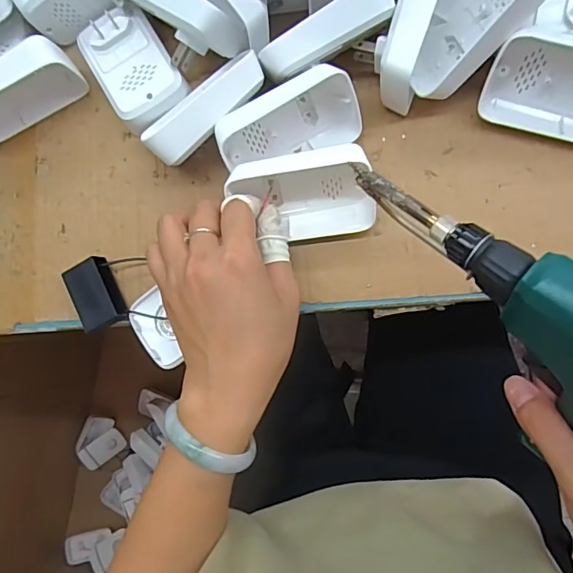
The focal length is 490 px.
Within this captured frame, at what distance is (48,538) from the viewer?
1.002 m

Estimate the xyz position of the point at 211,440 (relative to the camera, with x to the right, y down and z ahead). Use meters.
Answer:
(-0.044, 0.091, 0.289)

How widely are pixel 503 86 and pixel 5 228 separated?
0.382 m

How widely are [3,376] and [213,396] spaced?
0.755 m

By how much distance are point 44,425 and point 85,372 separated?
14.6 cm

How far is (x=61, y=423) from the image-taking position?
1047 mm

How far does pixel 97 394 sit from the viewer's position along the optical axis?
114.2 centimetres

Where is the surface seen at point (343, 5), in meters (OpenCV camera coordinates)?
(0.036, -0.178, 0.311)

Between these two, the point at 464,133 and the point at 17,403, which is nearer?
the point at 464,133

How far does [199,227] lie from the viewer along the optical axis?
0.297 metres

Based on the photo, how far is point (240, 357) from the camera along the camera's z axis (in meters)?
0.280

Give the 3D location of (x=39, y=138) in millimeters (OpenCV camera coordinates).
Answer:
(-196, -118, 389)

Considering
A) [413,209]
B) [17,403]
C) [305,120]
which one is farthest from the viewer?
[17,403]

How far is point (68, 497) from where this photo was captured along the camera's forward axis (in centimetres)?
105.6

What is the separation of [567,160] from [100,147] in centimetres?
33.9

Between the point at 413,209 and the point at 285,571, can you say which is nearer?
the point at 413,209

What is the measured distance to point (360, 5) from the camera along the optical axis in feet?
1.021

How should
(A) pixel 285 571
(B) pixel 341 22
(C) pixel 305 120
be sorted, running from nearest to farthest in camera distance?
(A) pixel 285 571 < (B) pixel 341 22 < (C) pixel 305 120

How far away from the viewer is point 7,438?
0.909m

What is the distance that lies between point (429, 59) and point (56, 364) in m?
0.951

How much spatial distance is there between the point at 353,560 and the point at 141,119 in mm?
324

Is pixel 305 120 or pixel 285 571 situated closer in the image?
pixel 285 571

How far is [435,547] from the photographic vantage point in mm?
296
